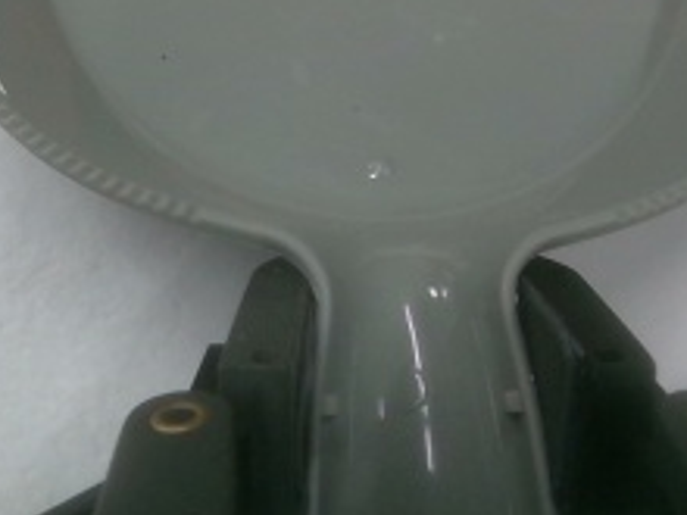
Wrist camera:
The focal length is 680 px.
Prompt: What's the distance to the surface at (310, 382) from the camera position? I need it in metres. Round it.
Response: Depth: 0.08 metres.

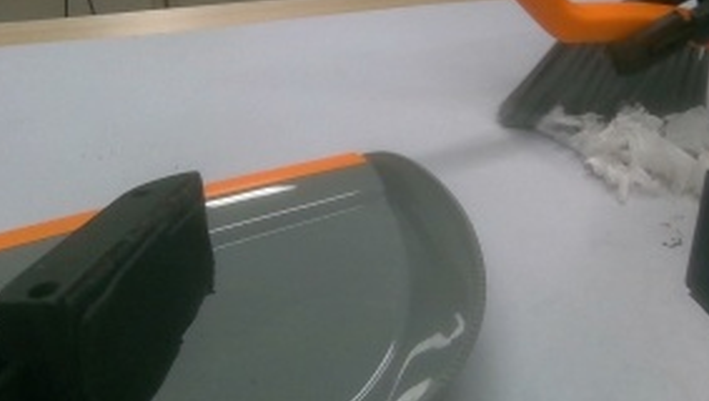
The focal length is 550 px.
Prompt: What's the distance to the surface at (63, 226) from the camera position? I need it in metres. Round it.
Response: Depth: 0.22 metres.

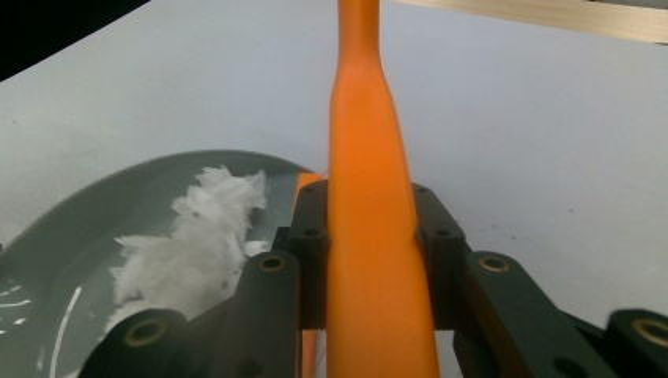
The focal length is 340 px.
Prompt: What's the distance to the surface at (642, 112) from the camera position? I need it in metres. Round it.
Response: Depth: 0.22 metres.

